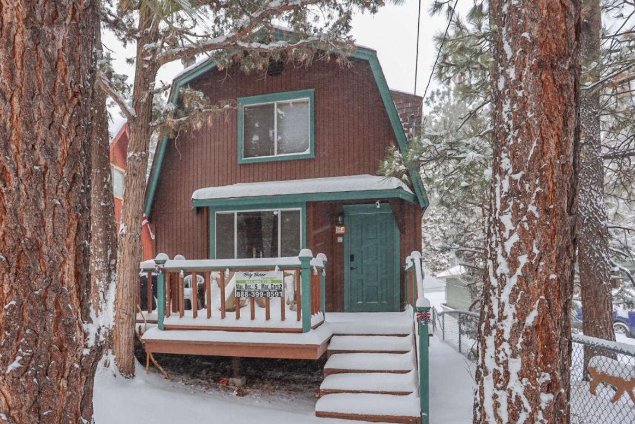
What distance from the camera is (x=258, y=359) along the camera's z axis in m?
7.18

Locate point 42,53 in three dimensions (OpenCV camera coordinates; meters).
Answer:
(-1.28, -0.74, 2.11)

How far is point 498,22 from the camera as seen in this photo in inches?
110

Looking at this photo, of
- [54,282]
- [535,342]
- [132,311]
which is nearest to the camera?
[54,282]

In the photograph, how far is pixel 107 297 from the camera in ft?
19.7

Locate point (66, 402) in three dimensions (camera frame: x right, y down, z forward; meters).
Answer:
(-1.18, 0.89, 2.14)

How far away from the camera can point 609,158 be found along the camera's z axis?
7.00 metres

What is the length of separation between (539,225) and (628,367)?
4649 millimetres

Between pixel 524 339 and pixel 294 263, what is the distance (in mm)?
3546

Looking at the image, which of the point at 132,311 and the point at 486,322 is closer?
the point at 486,322

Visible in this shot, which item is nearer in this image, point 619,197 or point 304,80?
point 619,197

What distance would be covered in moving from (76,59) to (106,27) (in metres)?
5.99

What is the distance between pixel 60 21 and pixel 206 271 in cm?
434

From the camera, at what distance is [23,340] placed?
2029 mm

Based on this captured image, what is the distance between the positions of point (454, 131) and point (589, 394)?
3909mm

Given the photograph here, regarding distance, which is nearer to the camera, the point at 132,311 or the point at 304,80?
the point at 132,311

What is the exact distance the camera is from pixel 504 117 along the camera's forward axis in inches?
105

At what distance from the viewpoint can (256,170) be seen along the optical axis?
8.86 metres

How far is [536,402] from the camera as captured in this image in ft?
8.07

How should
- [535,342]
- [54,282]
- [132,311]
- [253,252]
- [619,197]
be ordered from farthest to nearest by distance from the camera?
[253,252], [619,197], [132,311], [535,342], [54,282]

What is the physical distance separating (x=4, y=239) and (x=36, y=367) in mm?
597

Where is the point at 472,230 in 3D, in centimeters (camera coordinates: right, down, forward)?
(510, 62, 1512)

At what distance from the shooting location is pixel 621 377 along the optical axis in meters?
5.60
